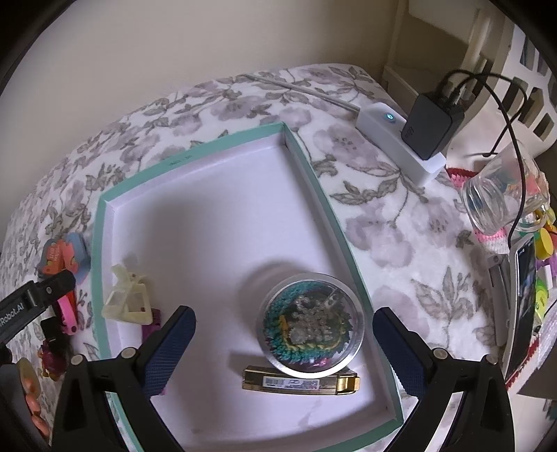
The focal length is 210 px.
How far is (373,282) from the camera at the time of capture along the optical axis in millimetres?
165

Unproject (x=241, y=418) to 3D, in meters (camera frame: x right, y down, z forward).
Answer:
(-0.033, 0.140, 0.129)

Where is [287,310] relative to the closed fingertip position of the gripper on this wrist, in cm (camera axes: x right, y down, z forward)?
(0.2, 0.5, 0.3)

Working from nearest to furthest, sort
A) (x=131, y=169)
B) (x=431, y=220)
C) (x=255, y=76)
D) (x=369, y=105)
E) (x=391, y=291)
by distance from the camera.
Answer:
(x=391, y=291) < (x=431, y=220) < (x=369, y=105) < (x=131, y=169) < (x=255, y=76)

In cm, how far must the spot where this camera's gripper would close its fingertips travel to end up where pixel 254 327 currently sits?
4.4

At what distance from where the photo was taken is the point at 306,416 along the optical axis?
12.8 cm

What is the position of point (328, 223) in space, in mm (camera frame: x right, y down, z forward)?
(37, -17, 169)

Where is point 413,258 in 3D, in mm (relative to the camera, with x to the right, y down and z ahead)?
(120, 12, 169)

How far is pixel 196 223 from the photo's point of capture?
0.189m

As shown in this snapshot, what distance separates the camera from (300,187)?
19.7 cm

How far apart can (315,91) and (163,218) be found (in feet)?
0.881

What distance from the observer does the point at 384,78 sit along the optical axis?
33.7 centimetres

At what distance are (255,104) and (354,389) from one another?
337mm

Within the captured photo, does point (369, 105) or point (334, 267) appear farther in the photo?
point (369, 105)

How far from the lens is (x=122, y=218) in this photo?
7.82 inches

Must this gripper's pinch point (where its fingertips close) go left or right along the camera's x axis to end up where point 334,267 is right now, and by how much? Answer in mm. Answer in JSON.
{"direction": "right", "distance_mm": 41}

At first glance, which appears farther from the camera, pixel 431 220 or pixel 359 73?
pixel 359 73

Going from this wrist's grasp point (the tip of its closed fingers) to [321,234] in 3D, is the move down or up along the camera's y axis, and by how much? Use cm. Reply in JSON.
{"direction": "up", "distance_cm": 4.5}

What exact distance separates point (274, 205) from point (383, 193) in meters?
0.110

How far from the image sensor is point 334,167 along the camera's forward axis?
8.14 inches

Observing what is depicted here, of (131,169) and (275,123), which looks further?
(131,169)

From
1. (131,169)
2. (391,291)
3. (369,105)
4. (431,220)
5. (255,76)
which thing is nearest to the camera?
(391,291)

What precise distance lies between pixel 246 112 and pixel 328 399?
330 mm

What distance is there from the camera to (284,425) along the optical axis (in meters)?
0.126

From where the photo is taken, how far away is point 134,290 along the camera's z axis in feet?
0.475

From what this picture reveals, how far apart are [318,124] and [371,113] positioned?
6.7 centimetres

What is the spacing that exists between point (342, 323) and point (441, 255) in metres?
0.130
